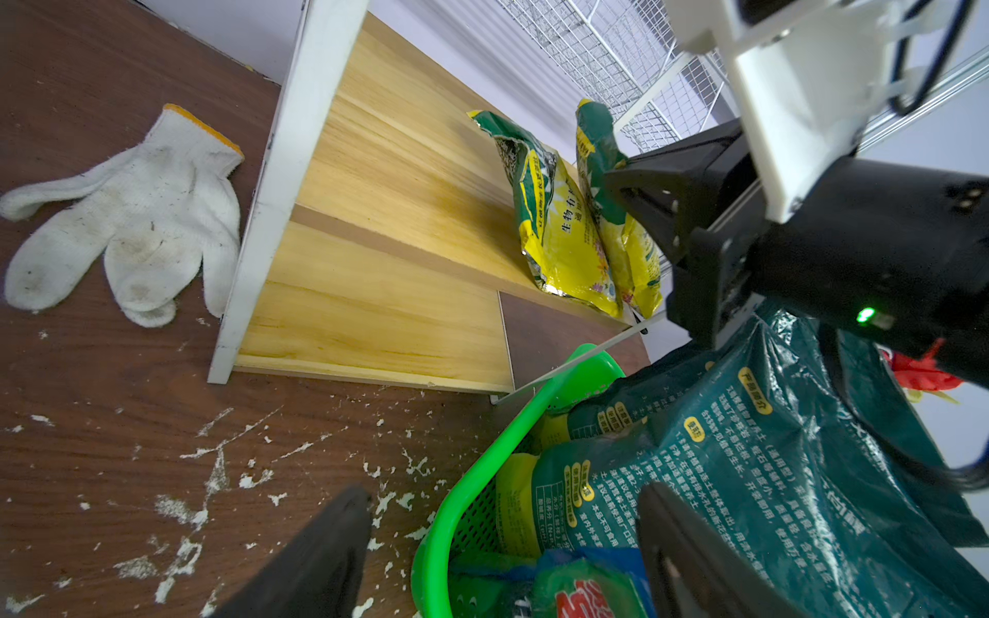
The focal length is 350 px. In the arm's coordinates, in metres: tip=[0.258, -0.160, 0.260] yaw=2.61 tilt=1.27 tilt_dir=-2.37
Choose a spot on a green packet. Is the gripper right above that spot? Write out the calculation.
Green packet: pixel (760, 449)
Where the gripper would land: (265, 573)
Offset right in the picture ≈ 0.202 m
Offset up in the picture ≈ 0.053 m
Picture right, in the arm's axes = (cos(yaw), sin(yaw)) = (cos(2.61), sin(2.61)) = (-0.862, 0.507)
Picture up, in the arm's axes = (-sin(yaw), cos(yaw)) = (-0.507, -0.862)
Move = offset right × picture right + offset up × picture up = 0.202 × (-0.862, 0.507) + 0.053 × (-0.507, -0.862) = (-0.201, 0.057) m
New position = tip + move = (0.258, -0.160) + (-0.201, 0.057) = (0.057, -0.103) m
Length of the move = √((-0.201)² + 0.057²) = 0.209 m
Lined up (within 0.02 m)? 0.209 ≥ 0.02, so no
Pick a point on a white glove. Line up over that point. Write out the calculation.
White glove: pixel (159, 211)
Where the gripper would land: (265, 573)
Offset right in the picture ≈ -0.167 m
Offset up in the picture ≈ 0.211 m
Picture right, in the arm's axes = (cos(yaw), sin(yaw)) = (cos(2.61), sin(2.61)) = (-0.862, 0.507)
Picture up, in the arm's axes = (-sin(yaw), cos(yaw)) = (-0.507, -0.862)
Move = offset right × picture right + offset up × picture up = -0.167 × (-0.862, 0.507) + 0.211 × (-0.507, -0.862) = (0.037, -0.267) m
New position = tip + move = (0.258, -0.160) + (0.037, -0.267) = (0.295, -0.427) m
Length of the move = √(0.037² + (-0.267)²) = 0.270 m
Lined up to begin with (within 0.02 m)? 0.270 ≥ 0.02, so no
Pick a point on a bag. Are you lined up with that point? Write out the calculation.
Bag: pixel (633, 254)
Where the gripper would land: (265, 573)
Offset right in the picture ≈ 0.119 m
Offset up in the picture ≈ 0.168 m
Picture right, in the arm's axes = (cos(yaw), sin(yaw)) = (cos(2.61), sin(2.61)) = (-0.862, 0.507)
Picture up, in the arm's axes = (-sin(yaw), cos(yaw)) = (-0.507, -0.862)
Move = offset right × picture right + offset up × picture up = 0.119 × (-0.862, 0.507) + 0.168 × (-0.507, -0.862) = (-0.188, -0.084) m
New position = tip + move = (0.258, -0.160) + (-0.188, -0.084) = (0.070, -0.244) m
Length of the move = √((-0.188)² + (-0.084)²) = 0.206 m
Lined up (within 0.02 m)? 0.206 ≥ 0.02, so no
